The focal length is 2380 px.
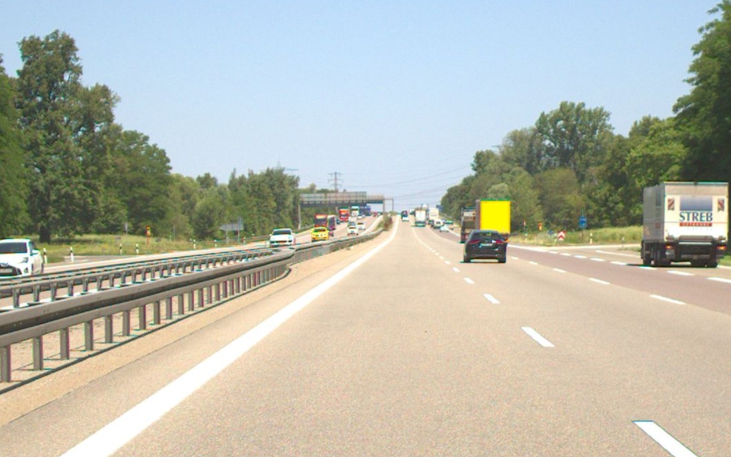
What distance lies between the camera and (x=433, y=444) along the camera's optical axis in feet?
54.8

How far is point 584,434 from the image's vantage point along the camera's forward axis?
1745cm

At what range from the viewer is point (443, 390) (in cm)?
2184

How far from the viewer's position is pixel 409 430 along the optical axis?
17790 millimetres

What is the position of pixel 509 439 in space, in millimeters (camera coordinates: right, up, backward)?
(1031, -1497, -16961)

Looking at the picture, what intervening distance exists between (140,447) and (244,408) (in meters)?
3.42

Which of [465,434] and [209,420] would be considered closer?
[465,434]

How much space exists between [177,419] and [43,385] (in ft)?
13.9

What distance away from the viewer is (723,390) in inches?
876

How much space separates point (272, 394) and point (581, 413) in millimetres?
3261

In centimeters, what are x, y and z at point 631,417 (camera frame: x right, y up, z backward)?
(214, -151, -1910)

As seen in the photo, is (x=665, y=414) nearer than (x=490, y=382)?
Yes

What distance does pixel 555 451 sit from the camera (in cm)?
1602

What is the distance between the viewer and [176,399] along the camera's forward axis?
20524 mm

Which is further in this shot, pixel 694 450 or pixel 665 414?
pixel 665 414

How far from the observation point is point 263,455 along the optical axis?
15817 millimetres

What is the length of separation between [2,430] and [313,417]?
8.45 ft

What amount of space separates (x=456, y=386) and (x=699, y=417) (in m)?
3.89

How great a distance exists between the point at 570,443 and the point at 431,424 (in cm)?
167

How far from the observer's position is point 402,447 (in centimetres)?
1640

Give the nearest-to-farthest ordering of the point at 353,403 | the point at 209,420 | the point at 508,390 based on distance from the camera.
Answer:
the point at 209,420, the point at 353,403, the point at 508,390

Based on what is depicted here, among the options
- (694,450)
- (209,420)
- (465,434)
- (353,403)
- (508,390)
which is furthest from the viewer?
(508,390)

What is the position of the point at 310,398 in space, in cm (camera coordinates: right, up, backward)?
(-48, -147, -2076)
